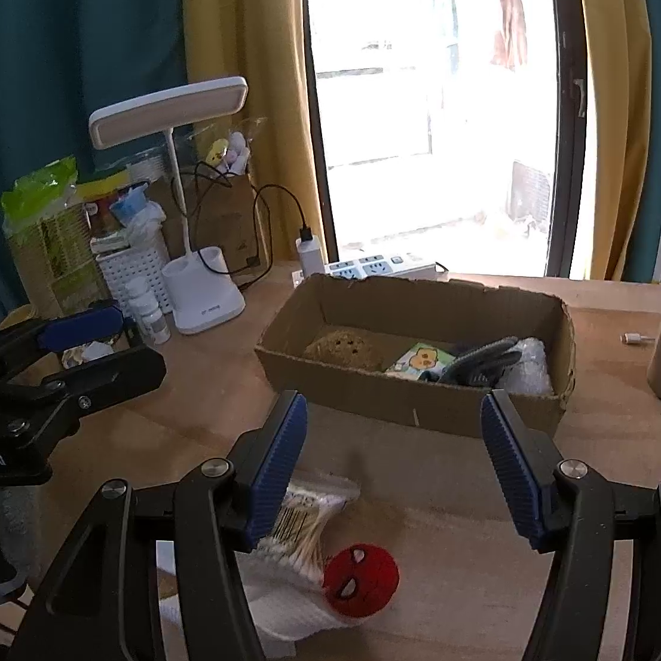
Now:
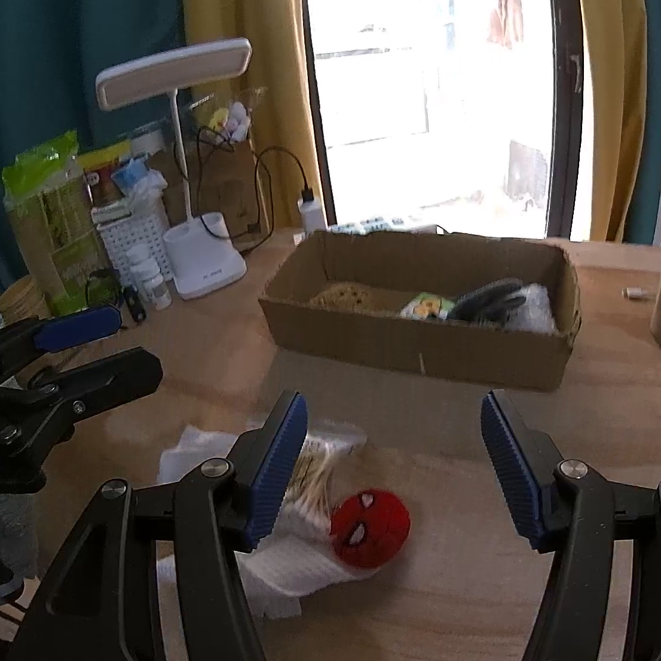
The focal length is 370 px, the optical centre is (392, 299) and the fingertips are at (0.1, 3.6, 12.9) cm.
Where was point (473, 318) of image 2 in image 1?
[468, 376]
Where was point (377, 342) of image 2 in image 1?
[371, 396]
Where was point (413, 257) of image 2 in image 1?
[411, 305]
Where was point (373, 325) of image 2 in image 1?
[367, 382]
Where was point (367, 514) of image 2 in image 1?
[358, 570]
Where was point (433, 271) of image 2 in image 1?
[431, 319]
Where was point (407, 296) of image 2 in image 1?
[404, 343]
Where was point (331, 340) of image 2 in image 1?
[327, 392]
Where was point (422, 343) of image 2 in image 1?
[416, 401]
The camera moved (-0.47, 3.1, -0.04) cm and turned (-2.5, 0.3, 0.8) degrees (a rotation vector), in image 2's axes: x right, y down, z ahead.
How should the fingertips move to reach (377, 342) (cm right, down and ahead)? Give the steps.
Same point in image 1: (371, 396)
Lens distortion: too large to triangulate
Depth ~ 28.7 cm
Right of the camera = (x - centre x) * depth / focal length = (377 - 392) * 28.7 / 370 = -1.2 cm
Down from the camera = (y - centre y) * depth / focal length = (342 - 299) * 28.7 / 370 = 3.3 cm
Offset = (right, down, depth) - fingertips = (-1.2, 3.3, 28.7) - (0.1, 3.6, 12.9) = (-1.3, -0.3, 15.8) cm
Would closing now pinch that exact spot? no
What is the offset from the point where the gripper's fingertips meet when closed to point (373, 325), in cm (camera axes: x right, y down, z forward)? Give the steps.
Same point in image 1: (367, 382)
Lens distortion: small
With the camera's turn undone = (367, 382) rotated by (2.5, -0.3, -0.8) degrees = (366, 366)
Disparity in y = 366 - 325 = 41 px
Pixels from centre = 366 - 299 = 67 px
Depth = (focal length * move down - pixels from centre * move ahead) / disparity = (370 * 3.1 - 67 * (-0.04)) / 41 = (1147 - (-2.68)) / 41 = 1149.68 / 41 = 28.0 cm
Right of the camera = (x - centre x) * depth / focal length = (373 - 392) * 28.0 / 370 = -1.4 cm
Down from the camera = (y - centre y) * depth / focal length = (325 - 299) * 28.0 / 370 = 2.0 cm
Offset = (right, down, depth) - fingertips = (-1.4, 2.0, 28.0) - (0.1, 3.6, 12.9) = (-1.5, -1.6, 15.1) cm
Would closing now pinch that exact spot? no
